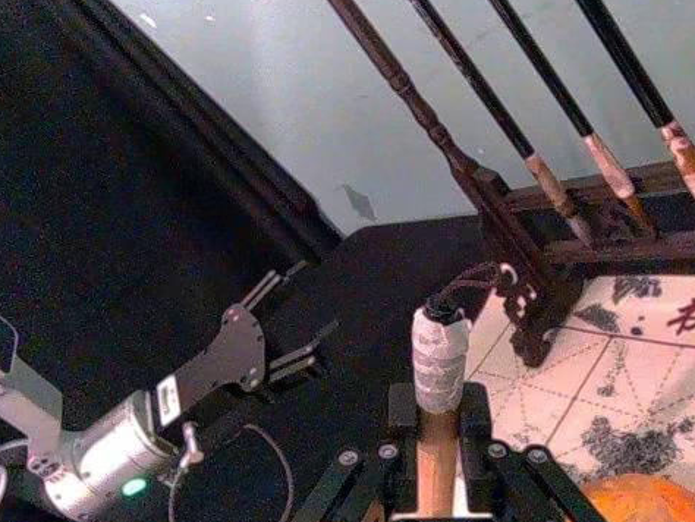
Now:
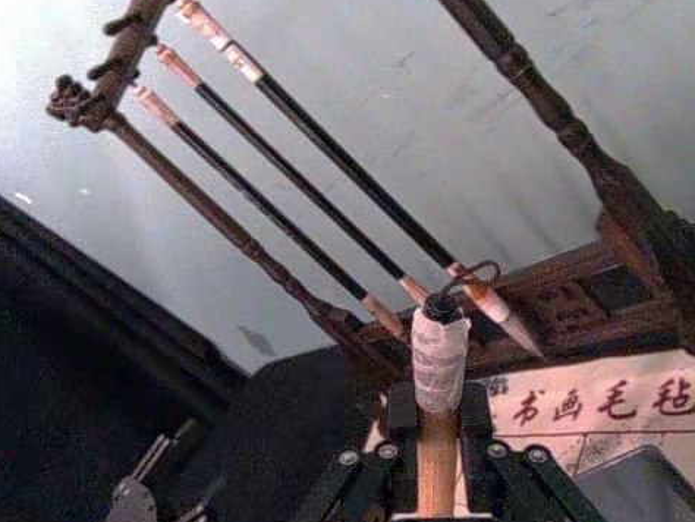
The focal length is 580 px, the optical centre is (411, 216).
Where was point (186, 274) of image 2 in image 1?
[299, 121]
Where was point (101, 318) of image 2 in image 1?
[211, 154]
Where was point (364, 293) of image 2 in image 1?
[530, 151]
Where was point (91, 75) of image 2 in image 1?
out of view
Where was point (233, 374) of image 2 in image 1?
[329, 232]
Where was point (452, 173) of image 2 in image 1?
[644, 31]
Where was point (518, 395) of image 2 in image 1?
[676, 300]
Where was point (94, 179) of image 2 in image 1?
[220, 3]
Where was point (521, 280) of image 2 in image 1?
out of view
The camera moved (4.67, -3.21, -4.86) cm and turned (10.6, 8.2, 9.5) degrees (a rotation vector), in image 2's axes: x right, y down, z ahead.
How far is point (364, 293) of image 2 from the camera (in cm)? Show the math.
In image 1: (530, 151)
Lens distortion: small
With the camera's turn undone = (530, 151) rotated by (-10.6, -8.2, -9.5) degrees = (442, 247)
Shift in x = 442 - 364 = 78 px
Pixels from centre = 442 - 411 = 31 px
Depth = (focal length × move right - pixels from centre × move ahead) / shift = (580 × 4.67 - 31 × (-4.86)) / 78 = (2708.6 - (-150.66)) / 78 = 2859.26 / 78 = 36.7 cm
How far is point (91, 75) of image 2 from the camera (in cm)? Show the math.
In image 1: out of view, so can't triangulate
Depth by eye ≈ 30.9 cm
